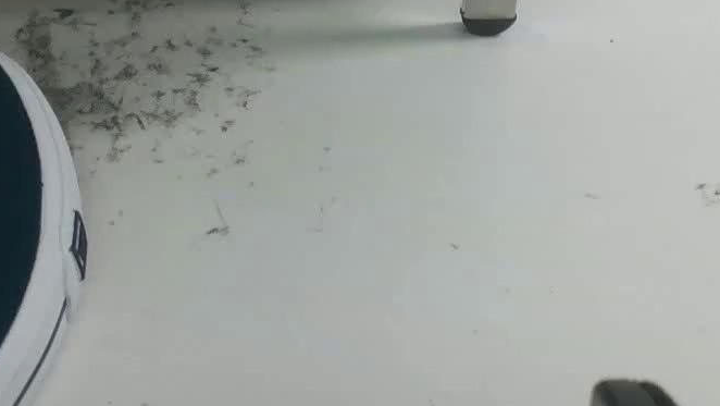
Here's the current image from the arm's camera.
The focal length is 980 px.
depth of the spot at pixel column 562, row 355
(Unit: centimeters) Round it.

The spot at pixel column 562, row 355 sits about 28 cm away.

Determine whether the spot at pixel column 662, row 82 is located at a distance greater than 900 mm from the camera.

no

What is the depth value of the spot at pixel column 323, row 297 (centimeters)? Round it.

Somewhere near 29 cm.

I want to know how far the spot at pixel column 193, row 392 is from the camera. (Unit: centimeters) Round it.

Around 26 cm.

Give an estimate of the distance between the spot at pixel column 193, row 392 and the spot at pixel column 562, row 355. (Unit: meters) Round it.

It's about 0.10 m.

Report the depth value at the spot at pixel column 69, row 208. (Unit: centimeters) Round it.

28 cm.

